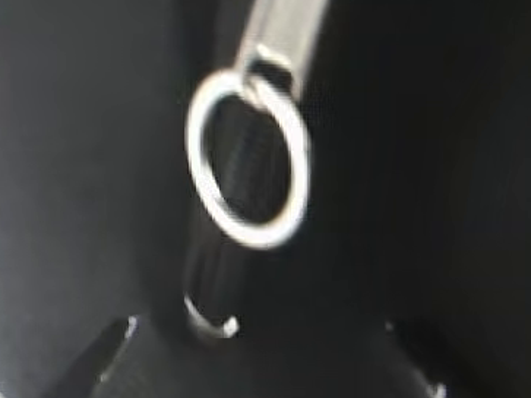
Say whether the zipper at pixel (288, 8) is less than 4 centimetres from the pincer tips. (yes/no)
No.
